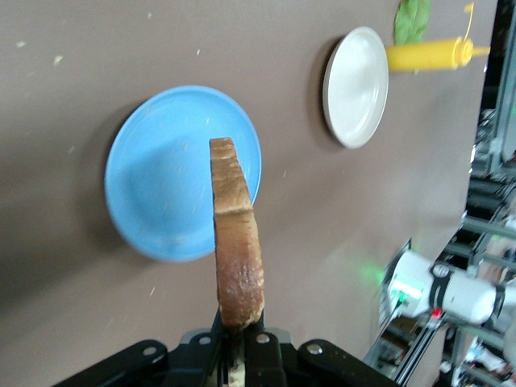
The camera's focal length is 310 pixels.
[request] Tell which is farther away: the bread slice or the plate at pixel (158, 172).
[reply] My answer is the plate.
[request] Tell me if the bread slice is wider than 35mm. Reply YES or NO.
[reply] NO.
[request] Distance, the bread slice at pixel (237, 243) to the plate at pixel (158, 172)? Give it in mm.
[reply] Close to 259mm.
